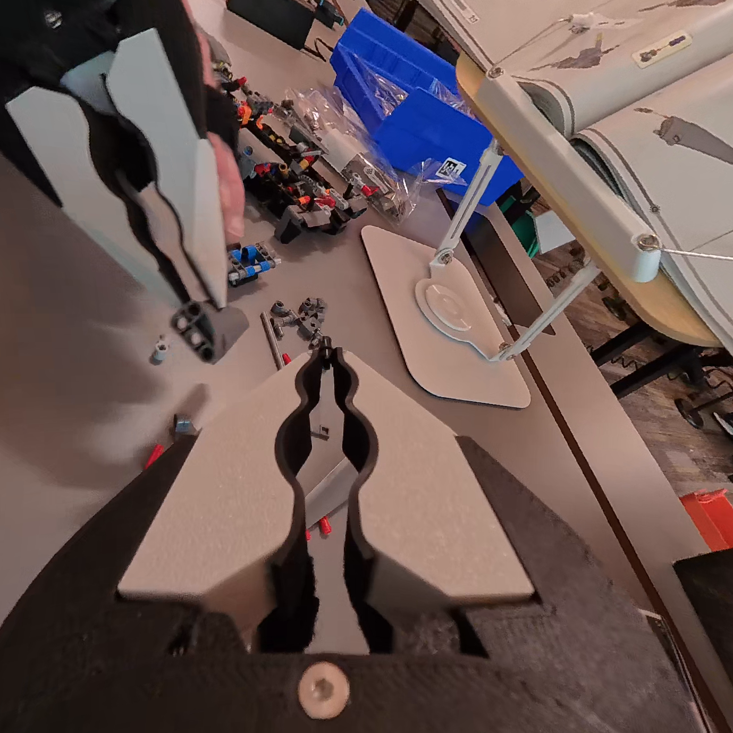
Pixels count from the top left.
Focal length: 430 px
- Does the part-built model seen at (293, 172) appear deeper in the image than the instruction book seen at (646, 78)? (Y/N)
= Y.
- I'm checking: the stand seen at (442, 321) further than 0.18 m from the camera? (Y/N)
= Y.
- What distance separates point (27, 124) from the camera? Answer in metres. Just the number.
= 0.159
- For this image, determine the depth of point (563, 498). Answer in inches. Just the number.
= 15.7
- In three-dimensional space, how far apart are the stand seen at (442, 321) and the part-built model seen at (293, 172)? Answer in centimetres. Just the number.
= 20.7
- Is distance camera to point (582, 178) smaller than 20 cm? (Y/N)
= N.
